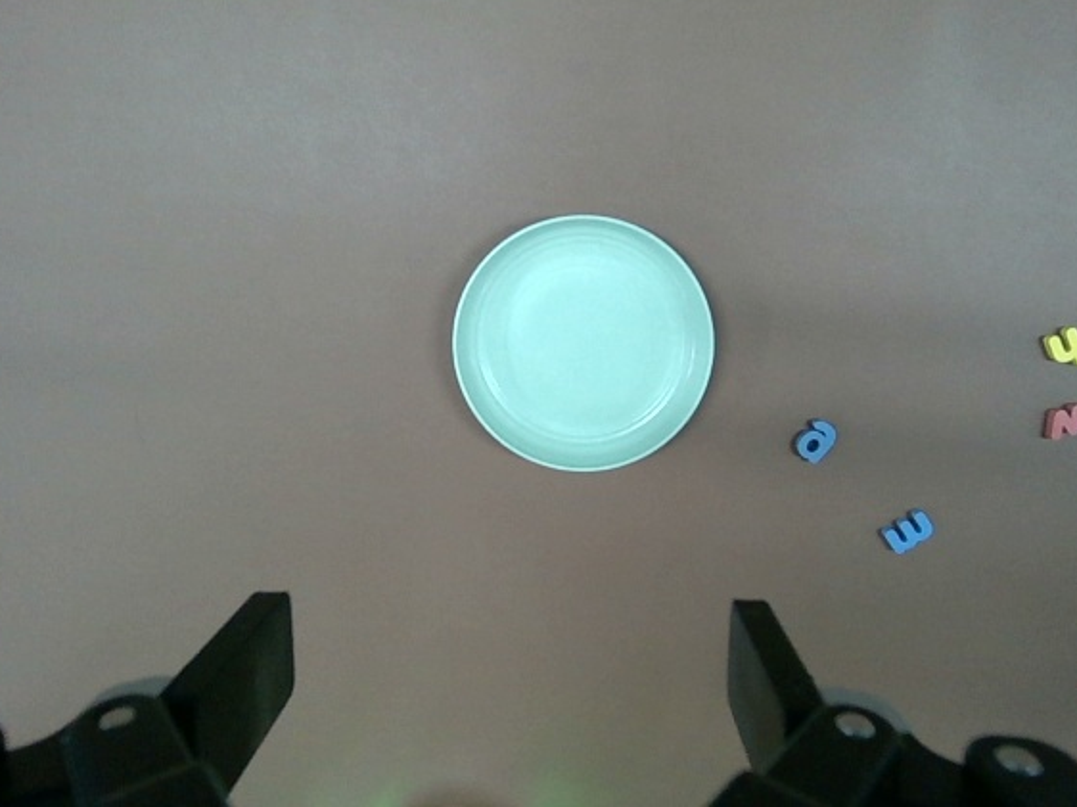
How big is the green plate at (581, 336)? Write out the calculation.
Real size: about 19.9 cm
Edges: (453, 343), (713, 343)
Apparent size = 713 - 453 = 260 px
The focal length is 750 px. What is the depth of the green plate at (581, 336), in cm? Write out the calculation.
Distance from the camera = focal length * real size / apparent size = 750 * 19.9 / 260 = 57.4 cm
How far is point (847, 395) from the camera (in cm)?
59.8
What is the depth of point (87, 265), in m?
0.588
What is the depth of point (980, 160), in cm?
55.9
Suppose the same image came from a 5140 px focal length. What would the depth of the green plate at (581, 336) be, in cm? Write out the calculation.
Distance from the camera = focal length * real size / apparent size = 5140 * 19.9 / 260 = 393.4 cm
